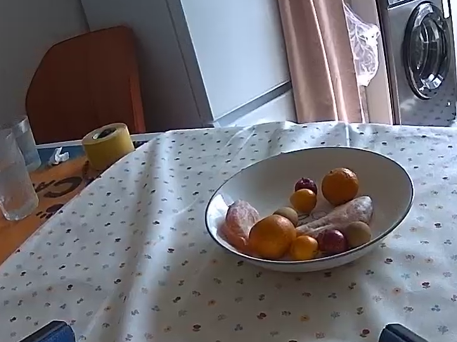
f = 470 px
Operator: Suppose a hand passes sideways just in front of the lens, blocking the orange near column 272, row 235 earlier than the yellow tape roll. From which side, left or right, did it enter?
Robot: Right.
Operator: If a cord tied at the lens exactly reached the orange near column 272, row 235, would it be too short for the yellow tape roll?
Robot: Yes.
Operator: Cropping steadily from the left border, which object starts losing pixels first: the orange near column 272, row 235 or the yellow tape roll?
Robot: The yellow tape roll.
